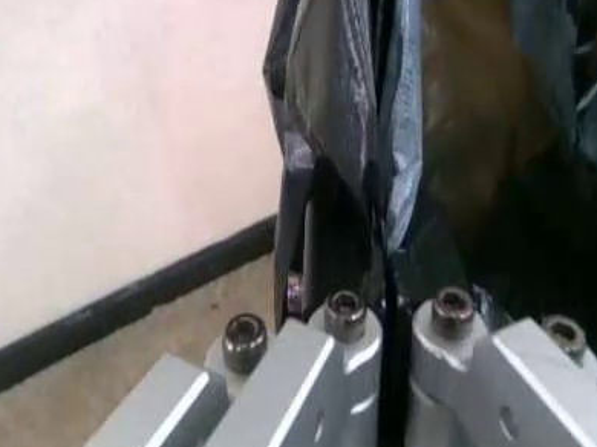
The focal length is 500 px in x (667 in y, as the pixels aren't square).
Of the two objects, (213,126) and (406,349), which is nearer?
(406,349)

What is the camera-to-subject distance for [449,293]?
0.311 feet

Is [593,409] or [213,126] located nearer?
[593,409]

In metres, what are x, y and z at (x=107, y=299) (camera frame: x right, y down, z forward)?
(-0.239, 0.071, 0.645)

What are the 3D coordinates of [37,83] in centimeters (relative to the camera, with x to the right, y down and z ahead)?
(-23.2, -9.4, 44.9)

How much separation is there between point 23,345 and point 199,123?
0.312 meters

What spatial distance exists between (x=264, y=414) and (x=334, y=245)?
0.047 meters

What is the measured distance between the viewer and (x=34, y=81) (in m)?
0.447

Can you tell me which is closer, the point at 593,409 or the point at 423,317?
the point at 593,409

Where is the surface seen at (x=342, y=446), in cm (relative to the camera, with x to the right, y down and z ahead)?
(0.8, 3.1, 9.3)

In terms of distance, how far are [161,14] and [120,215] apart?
198 mm

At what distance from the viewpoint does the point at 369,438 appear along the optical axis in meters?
0.097

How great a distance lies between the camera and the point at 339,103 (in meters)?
0.111

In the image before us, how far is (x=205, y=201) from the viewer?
610 mm

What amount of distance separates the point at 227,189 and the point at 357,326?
52.9cm

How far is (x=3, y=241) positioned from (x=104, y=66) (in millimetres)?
193

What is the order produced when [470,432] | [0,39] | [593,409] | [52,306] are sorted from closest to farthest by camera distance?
[593,409] → [470,432] → [0,39] → [52,306]

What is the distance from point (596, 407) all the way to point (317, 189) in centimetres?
7.2

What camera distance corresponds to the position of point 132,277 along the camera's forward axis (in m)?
0.641

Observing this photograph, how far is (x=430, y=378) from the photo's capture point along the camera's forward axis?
0.091 meters

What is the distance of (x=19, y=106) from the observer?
1.495 feet

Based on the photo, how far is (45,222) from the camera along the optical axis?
0.542 meters

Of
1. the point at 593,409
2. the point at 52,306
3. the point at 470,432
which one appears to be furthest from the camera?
the point at 52,306
